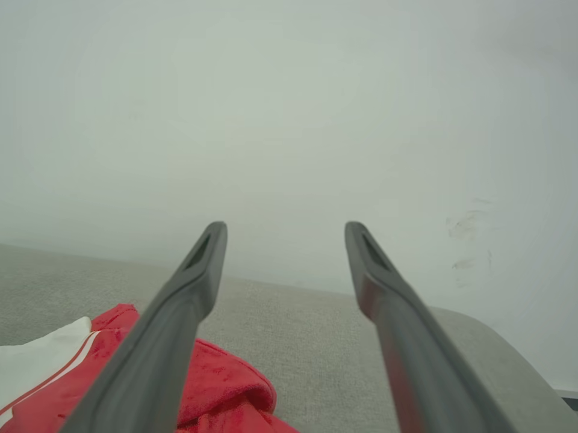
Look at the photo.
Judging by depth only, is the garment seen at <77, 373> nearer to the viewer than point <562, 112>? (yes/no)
yes
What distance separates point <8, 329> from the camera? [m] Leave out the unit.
0.309
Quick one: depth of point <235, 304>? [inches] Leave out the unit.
16.6
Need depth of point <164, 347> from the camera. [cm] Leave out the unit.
6.6
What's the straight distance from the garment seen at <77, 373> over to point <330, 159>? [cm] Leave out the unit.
52.7
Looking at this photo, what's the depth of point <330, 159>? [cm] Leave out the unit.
61.5
